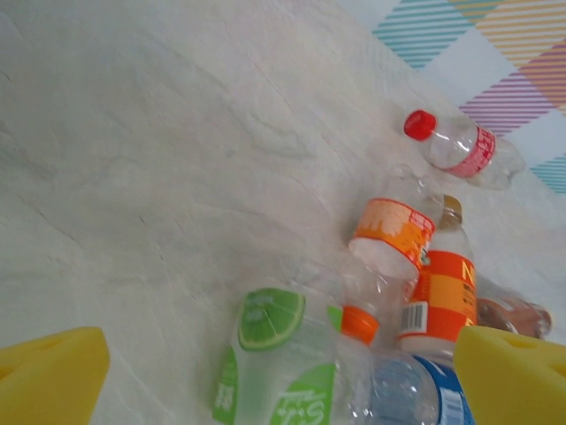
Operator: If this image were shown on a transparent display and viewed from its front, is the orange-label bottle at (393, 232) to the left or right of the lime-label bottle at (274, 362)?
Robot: Right.
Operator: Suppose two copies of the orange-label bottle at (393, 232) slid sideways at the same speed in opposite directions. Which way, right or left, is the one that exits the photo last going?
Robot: Left.
